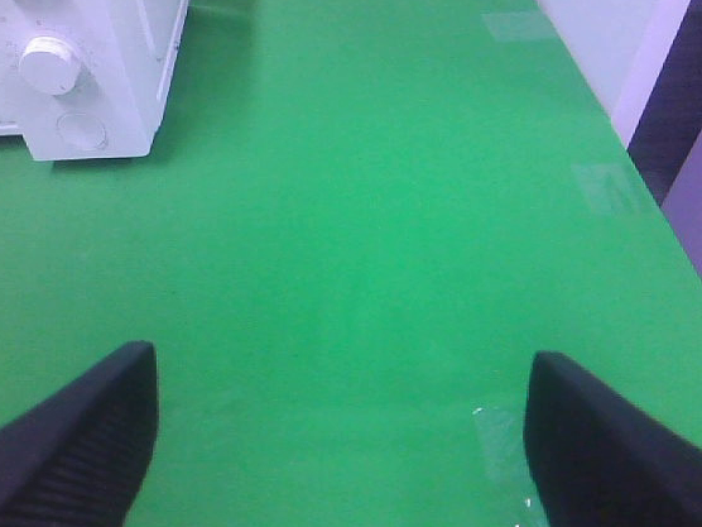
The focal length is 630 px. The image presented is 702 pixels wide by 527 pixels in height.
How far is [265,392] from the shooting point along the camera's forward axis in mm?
398

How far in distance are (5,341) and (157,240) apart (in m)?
0.118

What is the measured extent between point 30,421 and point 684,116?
73.63 inches

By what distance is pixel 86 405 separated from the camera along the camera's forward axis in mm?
90

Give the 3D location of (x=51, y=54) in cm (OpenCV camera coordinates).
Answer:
(-20.0, -13.9, 41.6)

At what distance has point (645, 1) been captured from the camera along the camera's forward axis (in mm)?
506

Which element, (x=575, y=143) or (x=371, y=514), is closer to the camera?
(x=371, y=514)

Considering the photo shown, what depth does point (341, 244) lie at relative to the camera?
1.552 ft

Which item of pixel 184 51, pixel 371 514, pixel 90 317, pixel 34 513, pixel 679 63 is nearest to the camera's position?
pixel 34 513

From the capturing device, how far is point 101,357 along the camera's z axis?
16.28 inches

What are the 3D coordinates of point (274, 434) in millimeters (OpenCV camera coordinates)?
(-45, 100, 381)

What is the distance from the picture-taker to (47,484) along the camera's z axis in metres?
0.076

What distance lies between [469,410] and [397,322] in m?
0.074

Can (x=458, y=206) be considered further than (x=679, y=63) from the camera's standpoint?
No

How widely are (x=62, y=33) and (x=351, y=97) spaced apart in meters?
0.258

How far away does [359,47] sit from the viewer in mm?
646

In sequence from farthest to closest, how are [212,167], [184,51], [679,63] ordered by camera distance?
[679,63]
[184,51]
[212,167]

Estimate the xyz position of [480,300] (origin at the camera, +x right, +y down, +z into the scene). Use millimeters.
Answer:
(90, 25, 442)

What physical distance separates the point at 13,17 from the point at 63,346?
0.219m

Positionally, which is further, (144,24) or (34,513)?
(144,24)

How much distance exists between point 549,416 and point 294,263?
357 millimetres

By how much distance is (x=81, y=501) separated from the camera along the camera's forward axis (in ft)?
0.288

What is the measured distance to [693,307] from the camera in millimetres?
438
